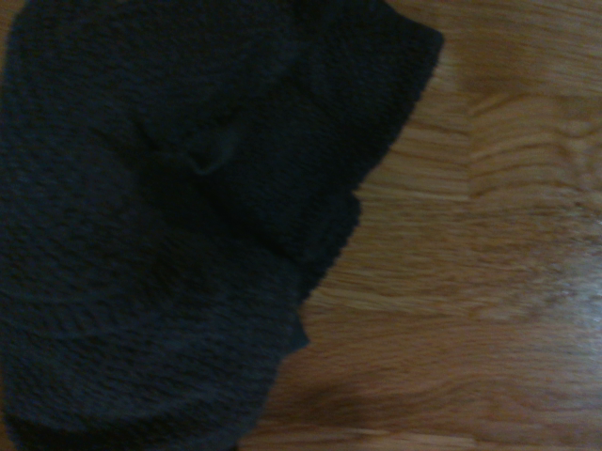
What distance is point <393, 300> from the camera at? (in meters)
0.239 m.
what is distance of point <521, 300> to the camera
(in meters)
Maybe 0.237 m.
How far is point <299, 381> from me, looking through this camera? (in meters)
It's about 0.237 m away.
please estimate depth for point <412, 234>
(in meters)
That's 0.242 m.
